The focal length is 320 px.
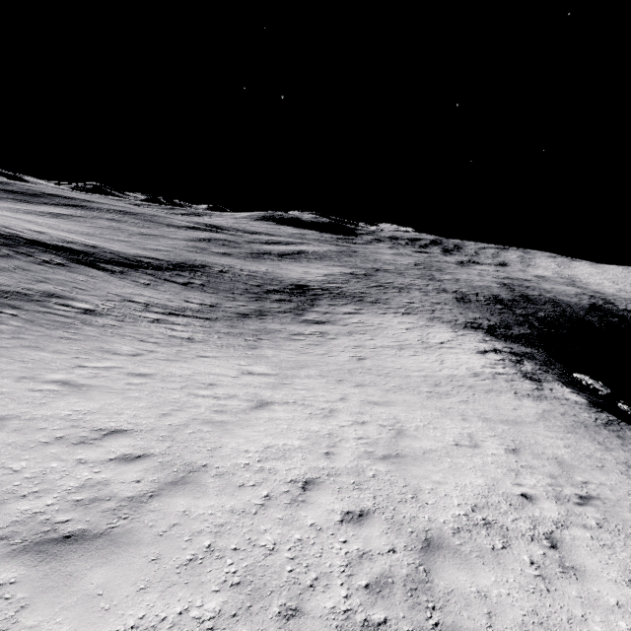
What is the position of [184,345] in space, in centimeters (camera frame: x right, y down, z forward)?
(-651, 150, 1571)

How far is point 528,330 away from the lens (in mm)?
37844

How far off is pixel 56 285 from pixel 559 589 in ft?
84.9

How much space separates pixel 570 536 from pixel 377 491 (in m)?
3.27

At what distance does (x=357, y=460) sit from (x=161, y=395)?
18.8 ft

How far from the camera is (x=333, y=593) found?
12.2 ft

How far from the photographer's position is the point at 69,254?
91.7 feet

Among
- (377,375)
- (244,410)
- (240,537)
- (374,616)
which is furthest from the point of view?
(377,375)

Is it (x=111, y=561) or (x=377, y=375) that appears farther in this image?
(x=377, y=375)

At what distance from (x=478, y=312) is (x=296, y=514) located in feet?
139

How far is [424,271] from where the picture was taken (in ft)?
221

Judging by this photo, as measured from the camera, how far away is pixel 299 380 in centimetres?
1322

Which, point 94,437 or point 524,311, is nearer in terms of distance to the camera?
point 94,437

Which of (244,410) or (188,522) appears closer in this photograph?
(188,522)

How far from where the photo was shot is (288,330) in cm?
2311

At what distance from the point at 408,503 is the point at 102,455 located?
5.58 m

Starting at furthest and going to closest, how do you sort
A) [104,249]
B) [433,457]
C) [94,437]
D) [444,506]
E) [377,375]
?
1. [104,249]
2. [377,375]
3. [433,457]
4. [94,437]
5. [444,506]

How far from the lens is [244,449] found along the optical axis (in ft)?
22.5

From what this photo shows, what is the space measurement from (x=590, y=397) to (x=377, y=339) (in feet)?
41.5

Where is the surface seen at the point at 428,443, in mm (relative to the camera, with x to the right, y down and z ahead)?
(3027, 3424, 8461)

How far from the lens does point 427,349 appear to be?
22.1 metres

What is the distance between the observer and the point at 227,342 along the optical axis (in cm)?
1775

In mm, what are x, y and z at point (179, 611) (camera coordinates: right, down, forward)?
(-1391, 3041, 3238)
